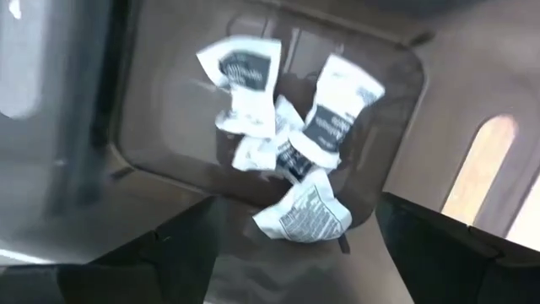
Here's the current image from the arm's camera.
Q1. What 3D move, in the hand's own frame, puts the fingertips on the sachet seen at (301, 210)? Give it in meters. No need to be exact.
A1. Right 0.01 m / down 0.02 m / forward 0.03 m.

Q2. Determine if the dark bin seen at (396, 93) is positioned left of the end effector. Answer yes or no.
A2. No.

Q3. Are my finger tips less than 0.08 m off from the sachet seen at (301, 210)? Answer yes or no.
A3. Yes.

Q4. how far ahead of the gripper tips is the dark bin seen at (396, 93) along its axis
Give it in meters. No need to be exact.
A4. 0.06 m.

